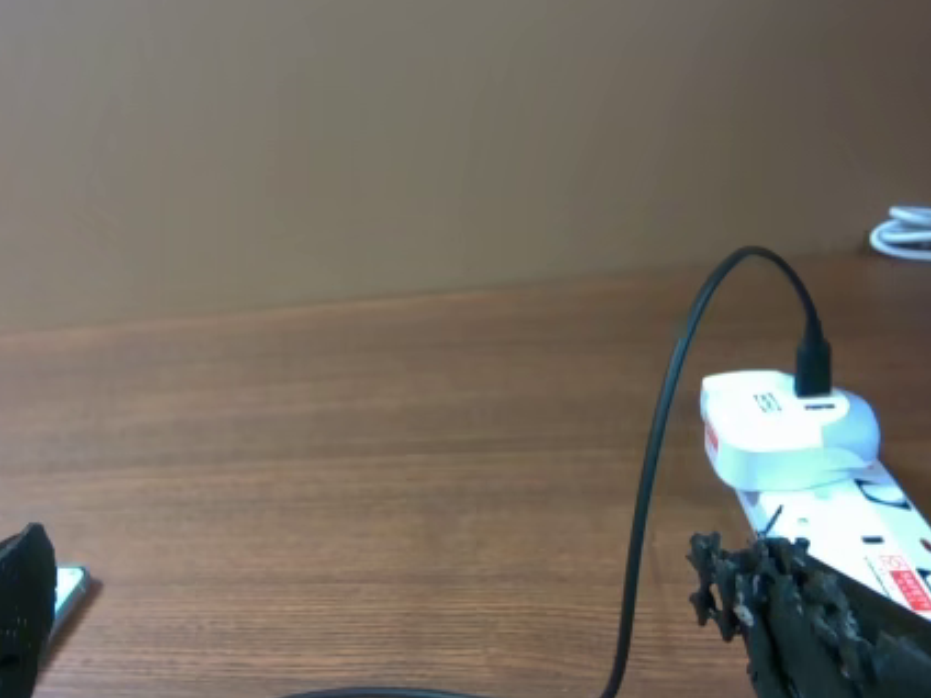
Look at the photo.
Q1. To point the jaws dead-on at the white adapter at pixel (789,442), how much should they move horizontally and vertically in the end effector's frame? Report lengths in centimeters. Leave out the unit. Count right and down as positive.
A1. (+16.8, +10.9)

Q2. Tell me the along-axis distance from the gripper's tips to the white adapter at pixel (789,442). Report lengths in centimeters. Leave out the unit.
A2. 18.6

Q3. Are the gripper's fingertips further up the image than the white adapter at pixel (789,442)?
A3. no

